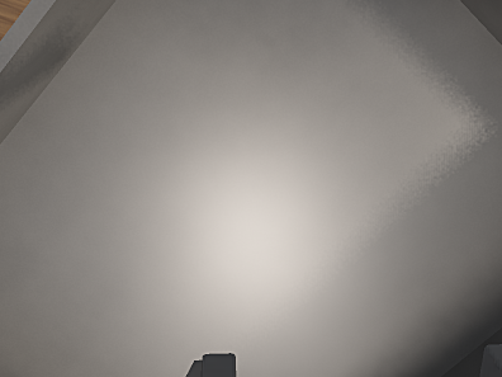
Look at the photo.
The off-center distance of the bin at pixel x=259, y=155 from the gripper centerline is 1.5 cm to the left.
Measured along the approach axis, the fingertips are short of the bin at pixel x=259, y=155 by 12.6 cm.
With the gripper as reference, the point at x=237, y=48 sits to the left.
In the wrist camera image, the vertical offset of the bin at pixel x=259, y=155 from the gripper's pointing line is 0.5 cm up.
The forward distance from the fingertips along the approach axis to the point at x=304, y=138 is 12.6 cm.
